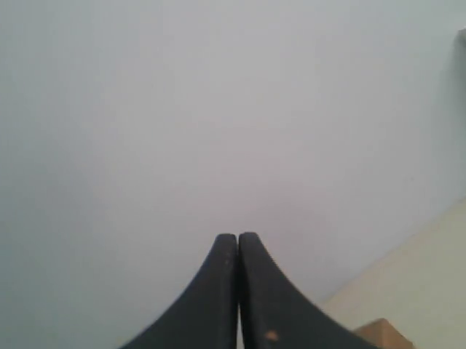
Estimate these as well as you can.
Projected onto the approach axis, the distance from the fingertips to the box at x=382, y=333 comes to 16.8 cm.
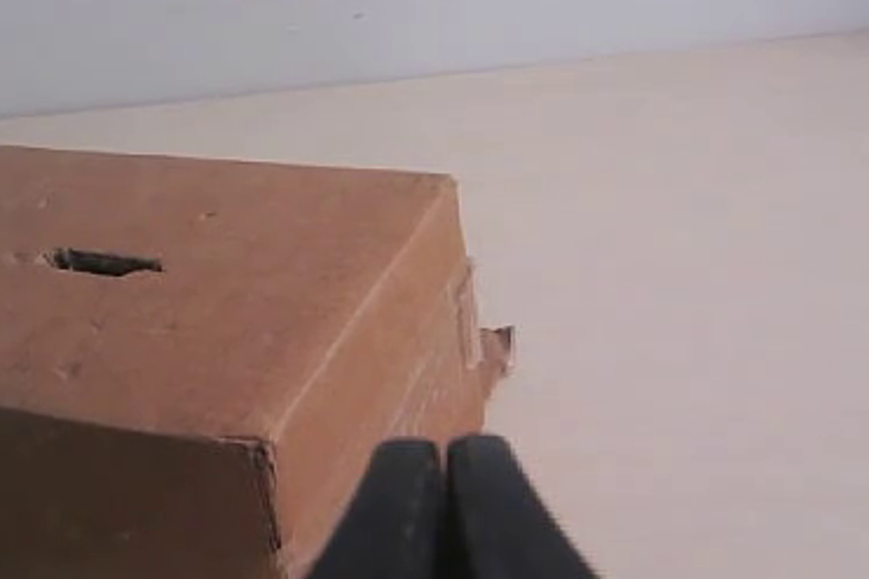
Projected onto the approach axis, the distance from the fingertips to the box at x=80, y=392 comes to 16.8 cm.
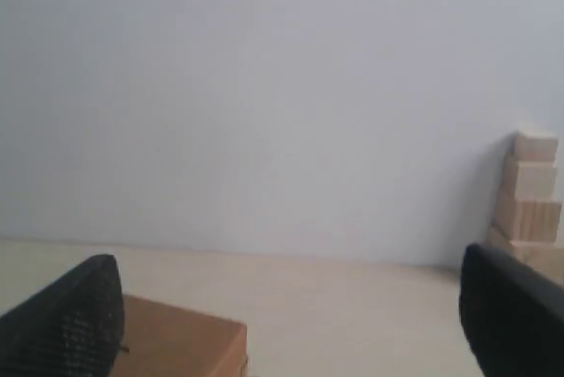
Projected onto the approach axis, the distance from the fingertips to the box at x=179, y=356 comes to 19.1 cm.
